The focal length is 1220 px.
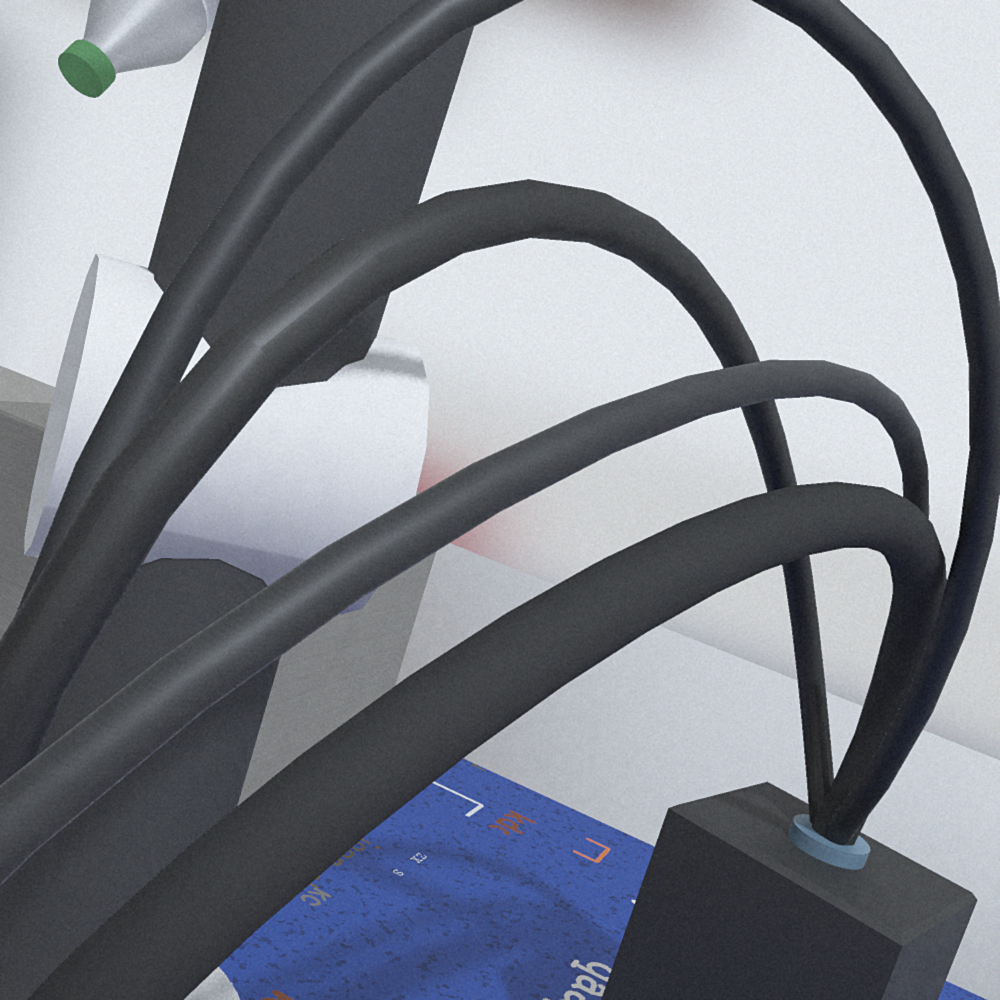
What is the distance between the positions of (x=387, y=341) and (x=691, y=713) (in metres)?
3.39

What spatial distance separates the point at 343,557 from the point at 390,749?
4.5 cm

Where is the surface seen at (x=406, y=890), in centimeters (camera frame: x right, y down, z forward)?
(-3.9, 16.4, 51.3)

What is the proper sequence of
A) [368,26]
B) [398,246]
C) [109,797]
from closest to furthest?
[398,246] < [368,26] < [109,797]

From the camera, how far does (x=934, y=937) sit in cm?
35.4

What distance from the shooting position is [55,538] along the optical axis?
0.17m

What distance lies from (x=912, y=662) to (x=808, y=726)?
54 mm

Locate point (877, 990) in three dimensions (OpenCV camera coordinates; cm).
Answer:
(10.3, 13.3, 33.3)

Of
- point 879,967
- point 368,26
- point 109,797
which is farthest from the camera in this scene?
point 879,967

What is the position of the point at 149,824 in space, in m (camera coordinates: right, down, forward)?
(-0.085, 0.079, 0.296)

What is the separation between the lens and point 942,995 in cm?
57.1

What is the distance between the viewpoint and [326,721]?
1787 millimetres

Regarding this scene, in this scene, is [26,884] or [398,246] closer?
[398,246]

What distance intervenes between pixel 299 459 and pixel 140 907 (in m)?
0.14

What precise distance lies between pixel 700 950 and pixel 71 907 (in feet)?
0.60

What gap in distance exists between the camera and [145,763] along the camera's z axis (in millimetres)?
292

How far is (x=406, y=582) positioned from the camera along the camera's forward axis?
1882mm

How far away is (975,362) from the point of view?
0.889 feet

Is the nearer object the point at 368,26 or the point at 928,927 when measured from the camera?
the point at 368,26

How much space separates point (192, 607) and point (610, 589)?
0.14m

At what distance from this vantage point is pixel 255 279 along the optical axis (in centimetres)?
27.0

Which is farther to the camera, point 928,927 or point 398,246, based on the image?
point 928,927

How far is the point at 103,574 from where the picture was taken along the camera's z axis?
0.427 ft
